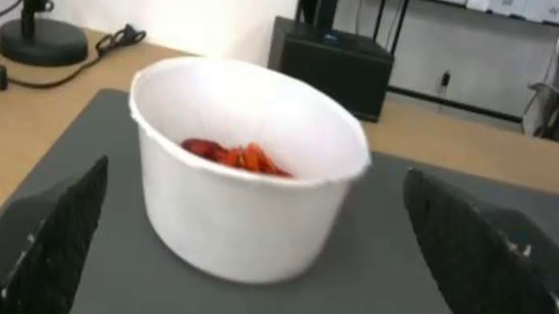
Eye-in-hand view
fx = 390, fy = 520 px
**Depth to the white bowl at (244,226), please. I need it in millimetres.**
314 mm

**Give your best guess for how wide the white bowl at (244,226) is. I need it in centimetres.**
19.6 cm

